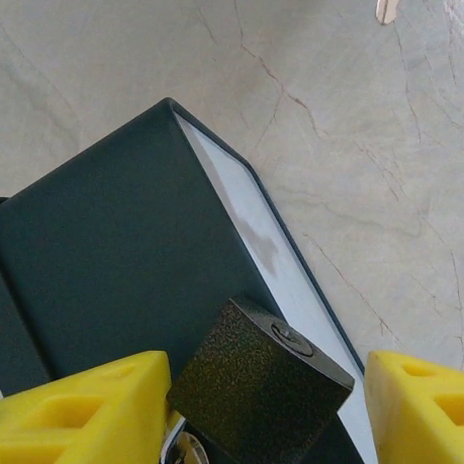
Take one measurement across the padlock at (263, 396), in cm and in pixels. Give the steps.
Actual size ≈ 2.9 cm
Edge pixels: (198, 348), (317, 437)
Size in the image = √((317 - 198)² + (437 - 348)²) = 149 px
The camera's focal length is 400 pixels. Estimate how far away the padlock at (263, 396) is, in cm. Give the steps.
Depth = focal length × actual size / size in the image = 400 × 2.9 / 149 = 7.8 cm
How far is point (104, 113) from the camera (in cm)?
24.0
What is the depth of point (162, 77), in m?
0.233
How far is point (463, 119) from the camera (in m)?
0.201
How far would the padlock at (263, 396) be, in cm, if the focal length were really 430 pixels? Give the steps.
Depth = focal length × actual size / size in the image = 430 × 2.9 / 149 = 8.4 cm
